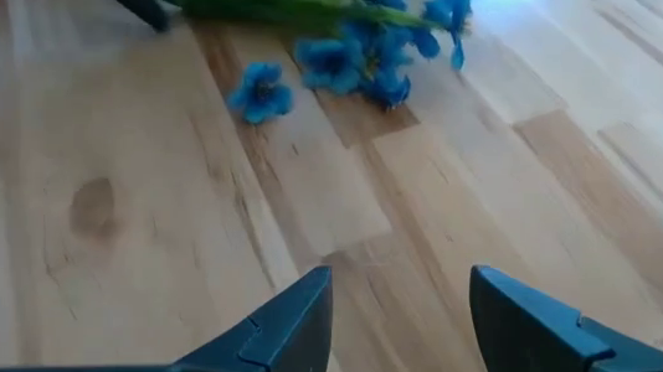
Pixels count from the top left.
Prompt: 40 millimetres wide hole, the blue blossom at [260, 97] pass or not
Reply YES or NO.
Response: YES

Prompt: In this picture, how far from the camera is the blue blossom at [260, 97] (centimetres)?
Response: 20.7 centimetres

